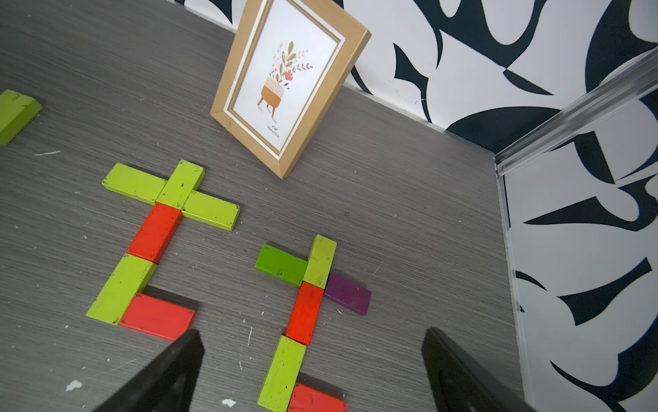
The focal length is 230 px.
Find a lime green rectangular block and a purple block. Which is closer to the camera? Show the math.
Lime green rectangular block: at (275, 395), depth ≈ 22.8 cm
Purple block: at (348, 294), depth ≈ 28.4 cm
Compare the depths: 22.8 < 28.4
Closer to the camera: lime green rectangular block
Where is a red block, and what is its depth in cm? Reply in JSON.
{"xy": [154, 316], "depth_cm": 22.8}
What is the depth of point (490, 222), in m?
0.416
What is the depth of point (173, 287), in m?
0.254
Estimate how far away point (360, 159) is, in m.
0.394
